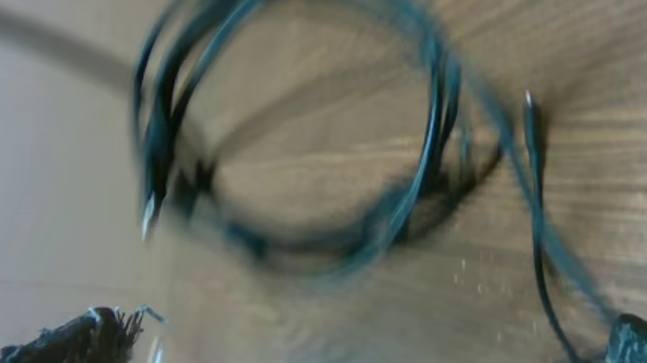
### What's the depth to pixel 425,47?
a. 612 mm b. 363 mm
b

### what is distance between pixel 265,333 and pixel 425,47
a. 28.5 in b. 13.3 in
b

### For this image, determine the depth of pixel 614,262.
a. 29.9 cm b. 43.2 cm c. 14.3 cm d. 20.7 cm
d

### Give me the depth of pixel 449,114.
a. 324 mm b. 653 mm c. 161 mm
a

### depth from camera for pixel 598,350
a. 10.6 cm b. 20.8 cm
b

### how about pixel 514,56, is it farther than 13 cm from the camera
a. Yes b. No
a

